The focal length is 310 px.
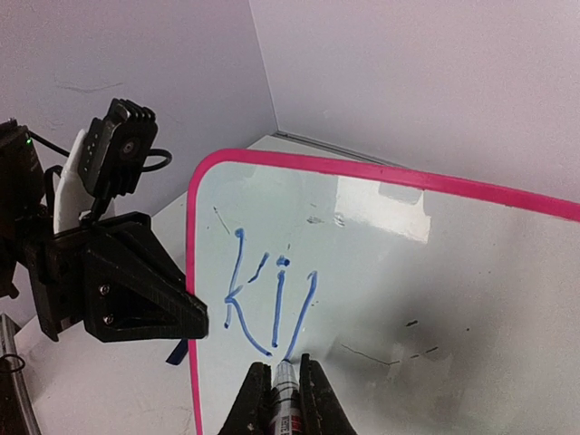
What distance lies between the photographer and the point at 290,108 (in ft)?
2.311

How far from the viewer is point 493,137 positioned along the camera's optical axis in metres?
0.402

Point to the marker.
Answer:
[285, 396]

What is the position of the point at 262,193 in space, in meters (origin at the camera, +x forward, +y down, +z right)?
(0.132, -0.010, -0.009)

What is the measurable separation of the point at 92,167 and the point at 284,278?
0.393 feet

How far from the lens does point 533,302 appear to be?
0.084 meters

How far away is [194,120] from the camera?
0.600 meters

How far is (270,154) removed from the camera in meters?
0.128

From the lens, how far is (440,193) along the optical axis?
0.318 ft

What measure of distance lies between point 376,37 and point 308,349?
49.3 cm

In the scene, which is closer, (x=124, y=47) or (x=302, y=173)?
(x=302, y=173)

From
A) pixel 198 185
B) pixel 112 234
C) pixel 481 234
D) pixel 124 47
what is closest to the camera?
pixel 481 234

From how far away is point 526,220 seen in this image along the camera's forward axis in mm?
83

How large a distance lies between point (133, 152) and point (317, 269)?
0.406 ft

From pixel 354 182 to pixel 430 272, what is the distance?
1.69 inches

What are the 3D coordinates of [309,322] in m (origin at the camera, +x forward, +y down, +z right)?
(0.128, 0.045, 0.011)

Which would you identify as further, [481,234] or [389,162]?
[389,162]

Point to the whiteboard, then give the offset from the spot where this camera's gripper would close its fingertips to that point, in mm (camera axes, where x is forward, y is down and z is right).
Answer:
[435, 272], offset (7, -32, 52)

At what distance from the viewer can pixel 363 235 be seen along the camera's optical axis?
113mm
